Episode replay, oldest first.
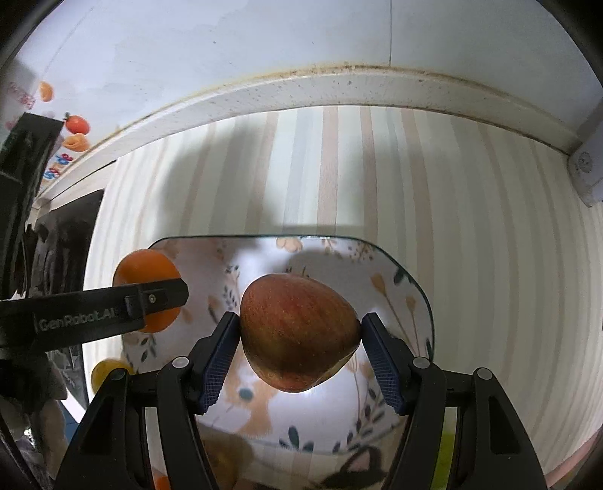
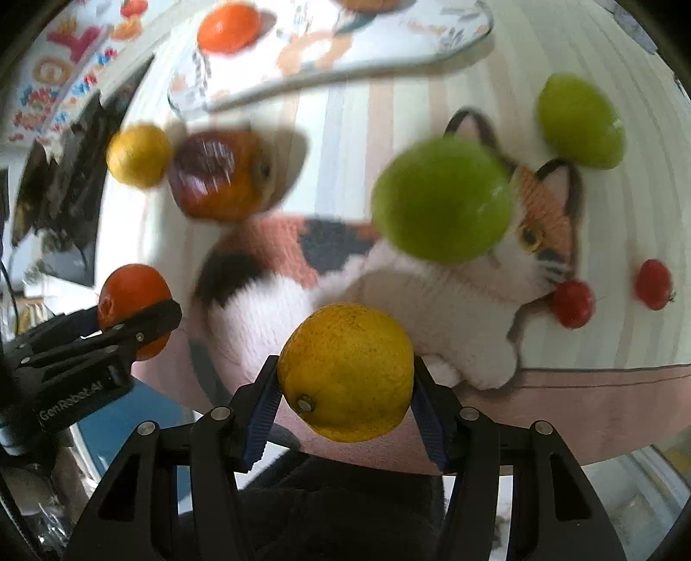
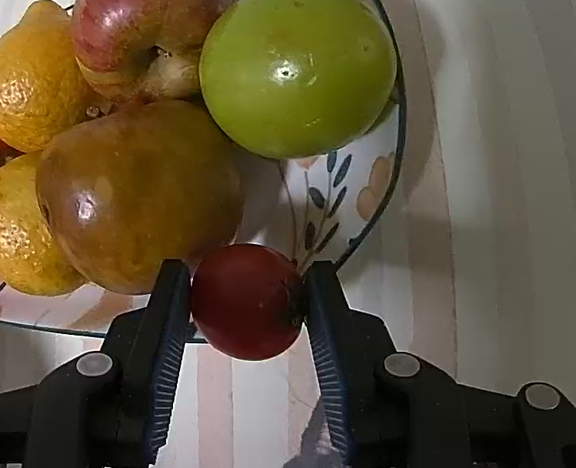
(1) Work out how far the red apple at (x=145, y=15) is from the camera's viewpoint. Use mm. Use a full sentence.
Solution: The image puts the red apple at (x=145, y=15) at a depth of 136 mm.
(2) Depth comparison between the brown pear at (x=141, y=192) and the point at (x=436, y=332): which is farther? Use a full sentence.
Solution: Depth comparison of the brown pear at (x=141, y=192) and the point at (x=436, y=332): the farther is the point at (x=436, y=332).
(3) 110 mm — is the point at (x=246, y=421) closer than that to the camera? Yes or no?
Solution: no
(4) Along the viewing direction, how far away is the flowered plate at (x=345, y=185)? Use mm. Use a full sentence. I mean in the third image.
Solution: The range from the camera to the flowered plate at (x=345, y=185) is 153 mm.
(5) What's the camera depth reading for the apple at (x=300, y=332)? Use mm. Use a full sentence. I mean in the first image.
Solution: The distance from the camera to the apple at (x=300, y=332) is 90 mm.
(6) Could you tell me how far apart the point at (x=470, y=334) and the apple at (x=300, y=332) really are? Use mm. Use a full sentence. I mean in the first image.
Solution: The segment joining the point at (x=470, y=334) and the apple at (x=300, y=332) has a length of 154 mm.
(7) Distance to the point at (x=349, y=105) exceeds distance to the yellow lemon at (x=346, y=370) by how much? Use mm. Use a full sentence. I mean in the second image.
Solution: The depth of the point at (x=349, y=105) minus the depth of the yellow lemon at (x=346, y=370) comes out to 59 mm.
